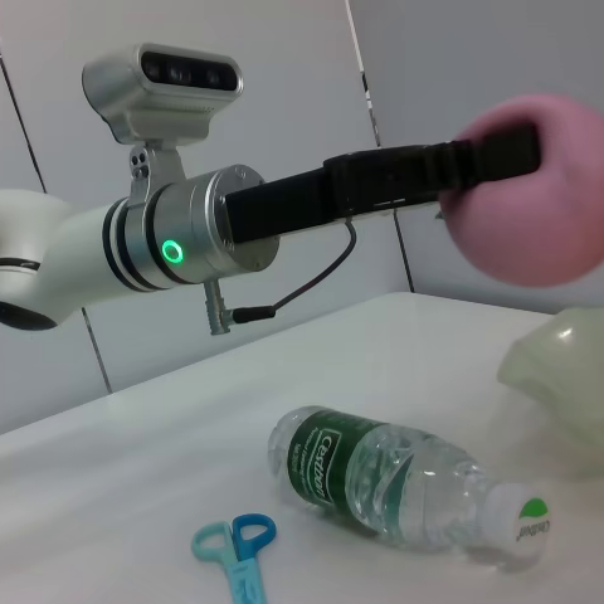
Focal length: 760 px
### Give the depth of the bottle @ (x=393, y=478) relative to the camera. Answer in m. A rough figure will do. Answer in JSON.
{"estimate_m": 0.40}

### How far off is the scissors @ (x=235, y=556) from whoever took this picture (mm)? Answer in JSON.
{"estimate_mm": 450}

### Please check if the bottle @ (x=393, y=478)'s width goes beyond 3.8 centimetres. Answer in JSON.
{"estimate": true}

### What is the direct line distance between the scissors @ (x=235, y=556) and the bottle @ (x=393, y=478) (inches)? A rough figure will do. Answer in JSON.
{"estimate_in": 4}

